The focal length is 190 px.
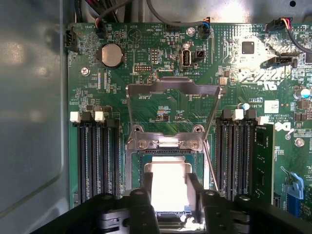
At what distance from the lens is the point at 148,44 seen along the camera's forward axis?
0.172m

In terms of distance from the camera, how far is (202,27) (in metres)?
0.159

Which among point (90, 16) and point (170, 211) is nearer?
point (170, 211)

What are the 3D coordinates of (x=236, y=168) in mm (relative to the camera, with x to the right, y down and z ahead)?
(73, 45, 173)

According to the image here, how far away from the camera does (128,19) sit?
18.6 centimetres

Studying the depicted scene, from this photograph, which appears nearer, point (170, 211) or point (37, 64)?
point (37, 64)

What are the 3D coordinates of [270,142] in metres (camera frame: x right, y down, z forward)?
(0.088, 0.017, 0.145)

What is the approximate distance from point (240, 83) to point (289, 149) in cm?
7.7

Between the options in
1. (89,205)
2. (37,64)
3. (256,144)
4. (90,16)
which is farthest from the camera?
(90,16)

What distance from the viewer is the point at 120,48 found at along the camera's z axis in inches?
6.61

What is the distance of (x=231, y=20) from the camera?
184 mm

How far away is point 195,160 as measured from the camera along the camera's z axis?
17.1 cm

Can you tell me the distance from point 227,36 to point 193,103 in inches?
2.65

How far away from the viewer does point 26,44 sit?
4.79 inches

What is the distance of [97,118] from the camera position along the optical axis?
0.509 feet

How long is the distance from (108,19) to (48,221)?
179 mm

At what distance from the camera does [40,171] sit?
0.138m

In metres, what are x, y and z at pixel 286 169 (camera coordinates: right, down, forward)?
(0.122, 0.047, 0.176)

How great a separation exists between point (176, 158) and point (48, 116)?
0.110m

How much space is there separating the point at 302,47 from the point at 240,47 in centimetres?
5.0

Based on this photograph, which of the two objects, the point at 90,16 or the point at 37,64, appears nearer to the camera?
the point at 37,64

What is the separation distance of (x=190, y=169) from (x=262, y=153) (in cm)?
6.0

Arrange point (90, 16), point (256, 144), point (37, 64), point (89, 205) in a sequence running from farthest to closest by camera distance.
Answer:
point (90, 16) → point (256, 144) → point (37, 64) → point (89, 205)
